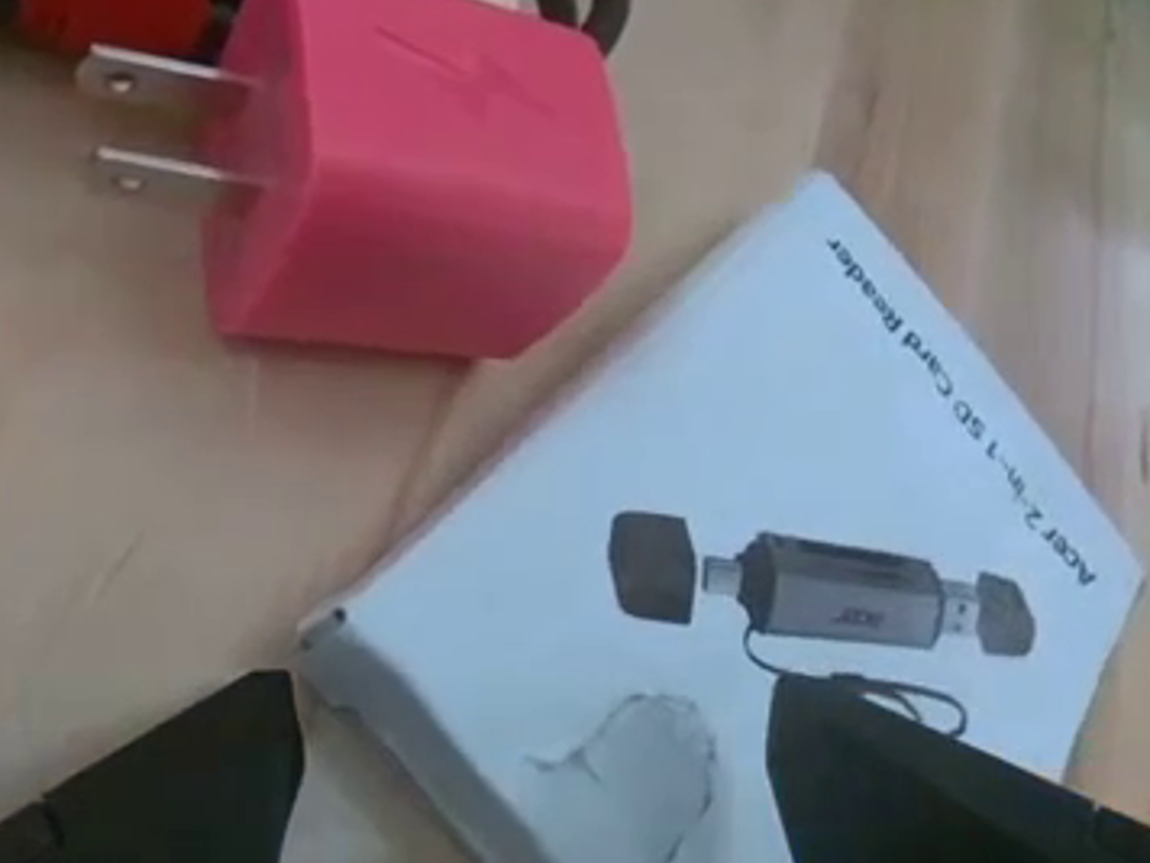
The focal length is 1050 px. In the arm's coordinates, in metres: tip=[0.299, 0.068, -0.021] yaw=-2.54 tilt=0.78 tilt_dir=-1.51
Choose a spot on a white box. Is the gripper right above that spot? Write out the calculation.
White box: at (712, 447)
Where the gripper would land: (531, 712)
Gap right in the picture ≈ 0.021 m
Gap up in the picture ≈ 0.031 m
Picture right, in the arm's axes = (cos(yaw), sin(yaw)) = (cos(-2.54), sin(-2.54)) = (-0.824, -0.566)
Picture up, in the arm's axes = (-sin(yaw), cos(yaw)) = (0.566, -0.824)
Move = gap right · picture right + gap up · picture up = 0.021 · (-0.824, -0.566) + 0.031 · (0.566, -0.824) = (0.000, -0.037) m
Target = tip + move = (0.299, 0.068) + (0.000, -0.037) = (0.299, 0.031) m
Distance to move = √(0.000² + (-0.037)²) = 0.037 m
Lined up (within 0.02 m)? 0.037 ≥ 0.02, so no
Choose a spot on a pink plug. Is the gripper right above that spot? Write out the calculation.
Pink plug: at (411, 156)
Where the gripper would land: (531, 712)
Gap right in the picture ≈ -0.025 m
Gap up in the picture ≈ 0.044 m
Picture right, in the arm's axes = (cos(yaw), sin(yaw)) = (cos(-2.54), sin(-2.54)) = (-0.824, -0.566)
Picture up, in the arm's axes = (-sin(yaw), cos(yaw)) = (0.566, -0.824)
Move = gap right · picture right + gap up · picture up = -0.025 · (-0.824, -0.566) + 0.044 · (0.566, -0.824) = (0.046, -0.022) m
Target = tip + move = (0.299, 0.068) + (0.046, -0.022) = (0.345, 0.046) m
Distance to move = √(0.046² + (-0.022)²) = 0.051 m
Lined up (within 0.02 m)? 0.051 ≥ 0.02, so no
